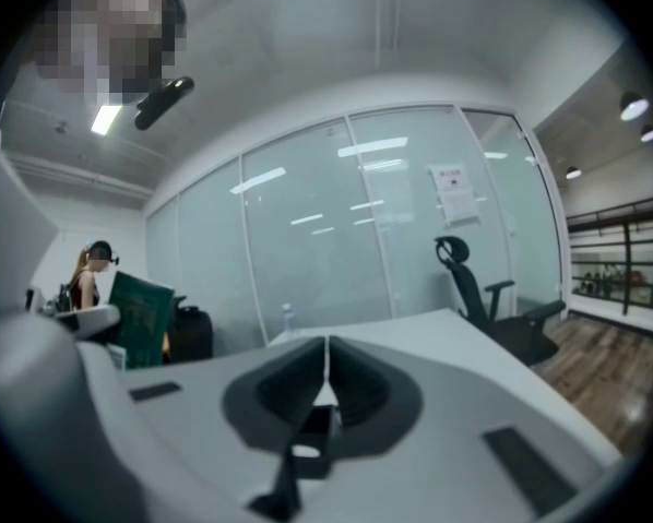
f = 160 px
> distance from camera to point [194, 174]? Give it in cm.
159.3 centimetres
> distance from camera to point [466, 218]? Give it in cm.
99.7 centimetres
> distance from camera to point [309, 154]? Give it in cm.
124.6 centimetres
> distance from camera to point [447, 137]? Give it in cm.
99.7 centimetres
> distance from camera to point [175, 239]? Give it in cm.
164.1 centimetres
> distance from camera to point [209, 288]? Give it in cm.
149.2 centimetres
